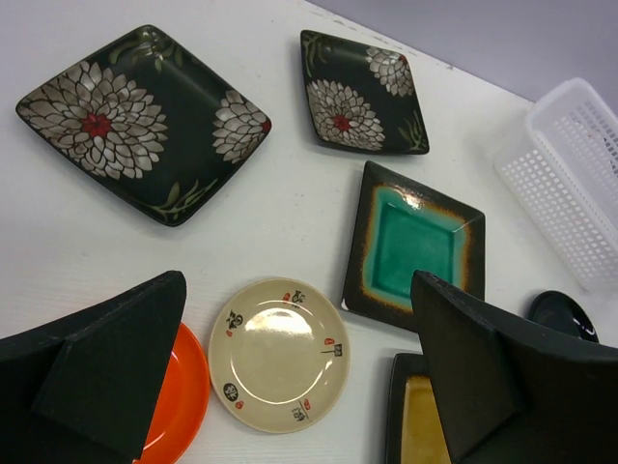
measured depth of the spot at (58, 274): 33.6 cm
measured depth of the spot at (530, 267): 59.0 cm
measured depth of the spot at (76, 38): 41.3 cm
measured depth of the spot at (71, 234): 35.1 cm
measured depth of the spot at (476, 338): 9.2 cm
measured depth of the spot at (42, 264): 33.3 cm
